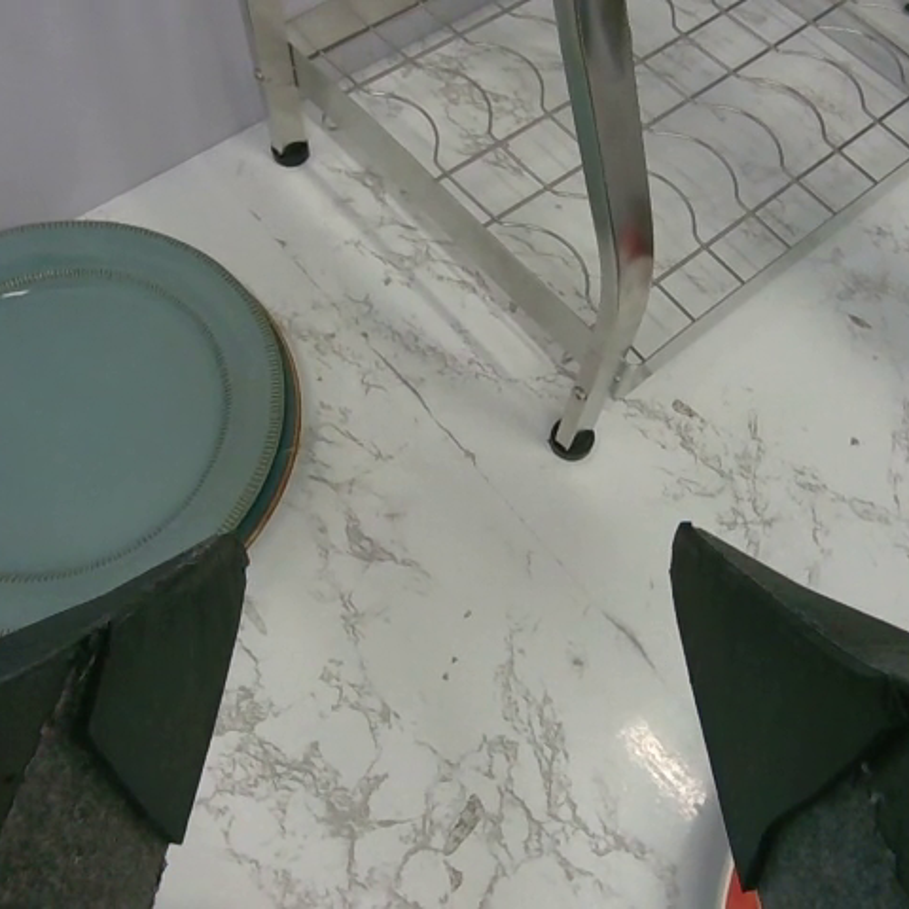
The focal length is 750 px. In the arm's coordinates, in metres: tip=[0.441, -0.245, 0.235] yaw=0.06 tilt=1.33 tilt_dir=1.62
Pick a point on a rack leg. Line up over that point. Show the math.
Rack leg: at (593, 27)
Going straight down, the gripper lands at: (451, 702)
Gap right in the image: about 0.039 m
Gap up in the image: about 0.152 m
Image right, in the arm's axes = (cos(yaw), sin(yaw)) = (cos(0.06), sin(0.06)) = (0.998, 0.060)
Image up, in the arm's axes = (-sin(yaw), cos(yaw)) = (-0.060, 0.998)
Move = gap right * image right + gap up * image up = 0.039 * (0.998, 0.060) + 0.152 * (-0.060, 0.998) = (0.030, 0.154) m
Goal = tip + move = (0.441, -0.245) + (0.030, 0.154) = (0.471, -0.091) m
Length of the move = sqrt(0.030^2 + 0.154^2) = 0.157 m
Lined up before moving (within 0.02 m)? 0.157 >= 0.02, so no
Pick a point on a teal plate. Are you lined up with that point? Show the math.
Teal plate: at (67, 389)
Going straight down, the gripper lands at: (451, 702)
Gap right in the image: about -0.194 m
Gap up in the image: about 0.148 m
Image right, in the arm's axes = (cos(yaw), sin(yaw)) = (cos(0.06), sin(0.06)) = (0.998, 0.060)
Image up, in the arm's axes = (-sin(yaw), cos(yaw)) = (-0.060, 0.998)
Move = gap right * image right + gap up * image up = -0.194 * (0.998, 0.060) + 0.148 * (-0.060, 0.998) = (-0.202, 0.136) m
Goal = tip + move = (0.441, -0.245) + (-0.202, 0.136) = (0.239, -0.109) m
Length of the move = sqrt((-0.202)^2 + 0.136^2) = 0.244 m
Lined up (within 0.02 m)? 0.244 >= 0.02, so no
